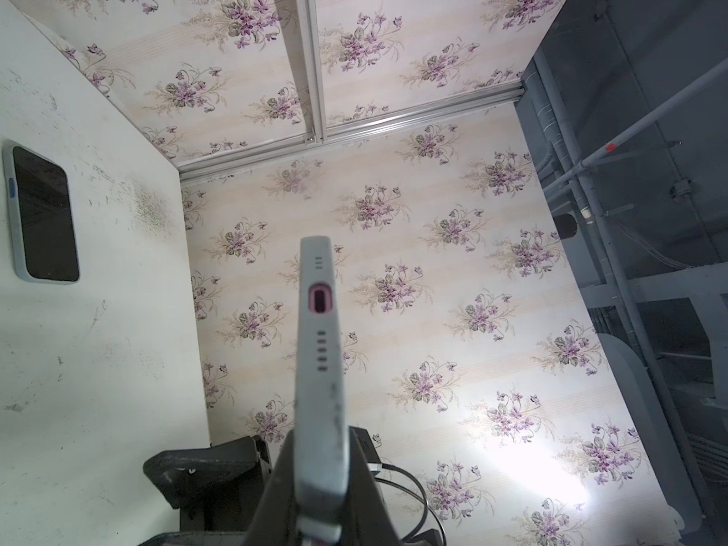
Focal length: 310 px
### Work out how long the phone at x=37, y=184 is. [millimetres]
approx. 149 mm

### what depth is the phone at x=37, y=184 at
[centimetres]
approx. 36.3 cm

